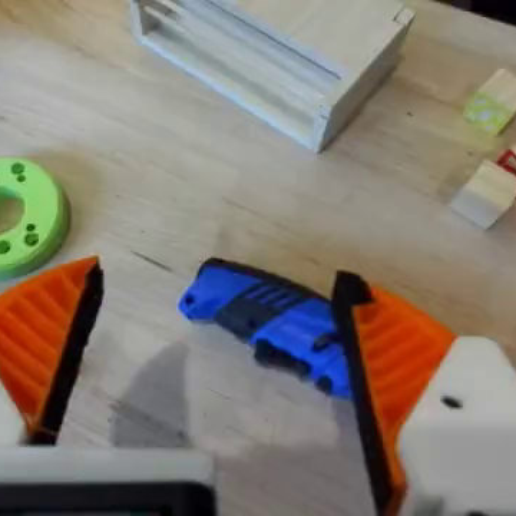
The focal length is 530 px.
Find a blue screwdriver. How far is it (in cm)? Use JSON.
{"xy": [270, 323], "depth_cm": 31.0}
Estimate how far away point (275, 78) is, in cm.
39.1
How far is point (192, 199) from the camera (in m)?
0.381
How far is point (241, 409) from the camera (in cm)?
32.5
